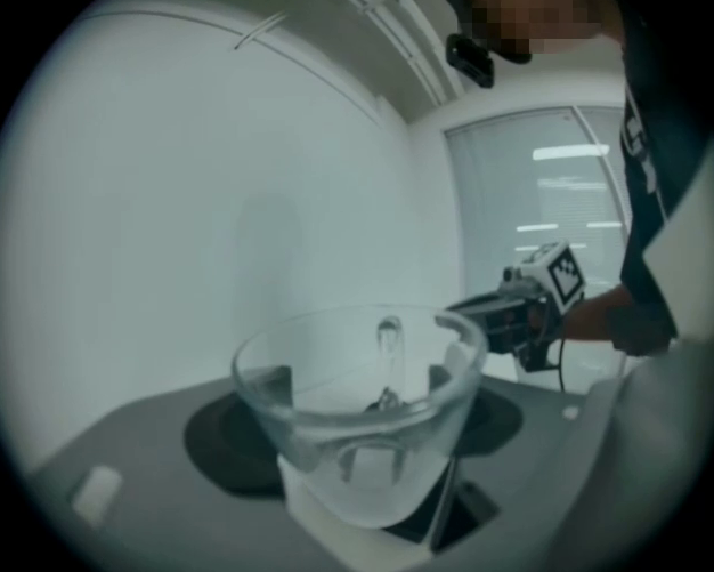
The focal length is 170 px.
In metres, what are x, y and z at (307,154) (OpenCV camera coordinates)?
(-0.175, -0.457, 0.500)

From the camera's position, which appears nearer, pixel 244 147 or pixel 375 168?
pixel 244 147

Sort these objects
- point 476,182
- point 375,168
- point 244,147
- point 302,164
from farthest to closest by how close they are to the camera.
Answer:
point 476,182
point 375,168
point 302,164
point 244,147

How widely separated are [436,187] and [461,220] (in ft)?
0.98

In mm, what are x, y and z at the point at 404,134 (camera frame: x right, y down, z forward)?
(367, -1192, 1056)

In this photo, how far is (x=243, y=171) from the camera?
0.36 m

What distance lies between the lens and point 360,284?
2.264 ft

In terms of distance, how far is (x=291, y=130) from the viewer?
446 millimetres

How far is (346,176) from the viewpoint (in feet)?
2.07

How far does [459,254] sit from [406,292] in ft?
1.33

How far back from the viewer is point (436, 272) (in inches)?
40.49

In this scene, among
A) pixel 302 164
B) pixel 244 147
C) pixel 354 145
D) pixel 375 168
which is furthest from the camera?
pixel 375 168

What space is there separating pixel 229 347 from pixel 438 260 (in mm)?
1106

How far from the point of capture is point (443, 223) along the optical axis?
1.00 m

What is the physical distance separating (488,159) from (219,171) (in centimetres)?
140.6

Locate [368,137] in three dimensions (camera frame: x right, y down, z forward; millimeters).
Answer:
(61, -789, 742)

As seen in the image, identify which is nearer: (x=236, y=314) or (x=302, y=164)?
(x=236, y=314)

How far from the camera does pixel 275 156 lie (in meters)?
0.42

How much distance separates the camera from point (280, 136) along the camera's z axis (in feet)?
1.38

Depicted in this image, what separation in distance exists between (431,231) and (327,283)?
2.760ft

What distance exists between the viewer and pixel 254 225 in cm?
40.1

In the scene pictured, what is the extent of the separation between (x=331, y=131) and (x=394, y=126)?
737 mm

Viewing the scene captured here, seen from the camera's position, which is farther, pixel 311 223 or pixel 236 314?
pixel 311 223
